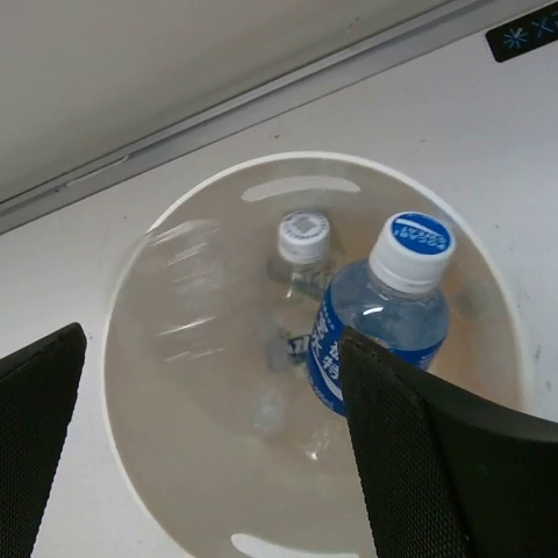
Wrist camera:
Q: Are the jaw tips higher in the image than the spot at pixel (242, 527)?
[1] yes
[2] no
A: [1] yes
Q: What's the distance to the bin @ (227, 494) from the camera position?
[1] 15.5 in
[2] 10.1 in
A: [2] 10.1 in
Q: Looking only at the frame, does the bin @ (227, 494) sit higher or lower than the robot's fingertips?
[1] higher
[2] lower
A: [2] lower
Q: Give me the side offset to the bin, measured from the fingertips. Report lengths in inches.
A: right by 0.2 in
